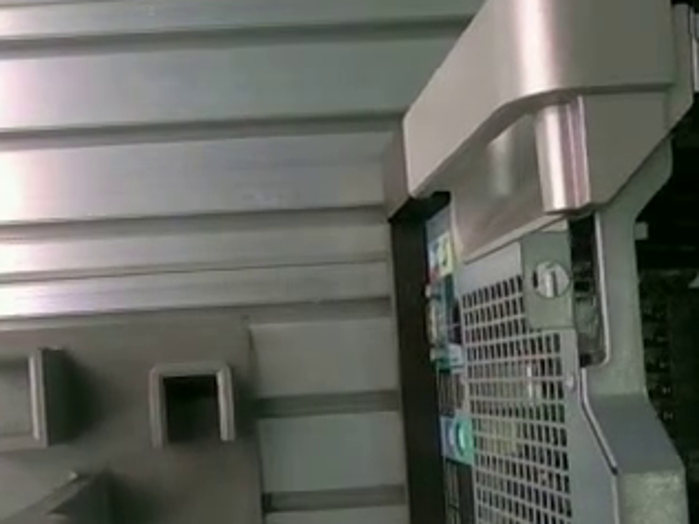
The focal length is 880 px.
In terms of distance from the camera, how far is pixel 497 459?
0.948 feet

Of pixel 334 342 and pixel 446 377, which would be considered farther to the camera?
pixel 334 342

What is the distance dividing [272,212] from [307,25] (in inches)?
3.25

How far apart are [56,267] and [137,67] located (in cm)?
9.2

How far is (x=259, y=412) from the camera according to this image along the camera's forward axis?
362mm

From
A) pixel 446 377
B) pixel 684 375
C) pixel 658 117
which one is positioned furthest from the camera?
pixel 684 375

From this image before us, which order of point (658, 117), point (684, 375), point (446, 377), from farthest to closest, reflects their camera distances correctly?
1. point (684, 375)
2. point (446, 377)
3. point (658, 117)

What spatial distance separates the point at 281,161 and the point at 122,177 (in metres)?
0.068

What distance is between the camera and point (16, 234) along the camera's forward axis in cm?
35.7

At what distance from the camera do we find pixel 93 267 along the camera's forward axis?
360mm

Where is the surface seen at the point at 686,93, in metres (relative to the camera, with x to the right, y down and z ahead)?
(0.078, -0.039, 0.223)

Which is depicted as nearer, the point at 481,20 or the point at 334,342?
the point at 481,20

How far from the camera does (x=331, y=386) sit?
1.208ft

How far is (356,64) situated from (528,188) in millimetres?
165

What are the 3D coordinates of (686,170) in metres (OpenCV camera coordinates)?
(0.135, -0.036, 0.380)

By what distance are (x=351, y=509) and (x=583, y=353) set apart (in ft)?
0.554

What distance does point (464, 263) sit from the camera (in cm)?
31.7

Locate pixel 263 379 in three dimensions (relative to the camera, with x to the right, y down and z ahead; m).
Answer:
(-0.036, 0.049, 0.364)

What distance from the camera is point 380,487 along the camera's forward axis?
0.366 meters

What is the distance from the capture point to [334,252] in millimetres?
377

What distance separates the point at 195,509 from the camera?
1.141 ft

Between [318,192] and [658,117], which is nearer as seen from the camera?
[658,117]

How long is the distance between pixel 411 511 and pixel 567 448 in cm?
13.3
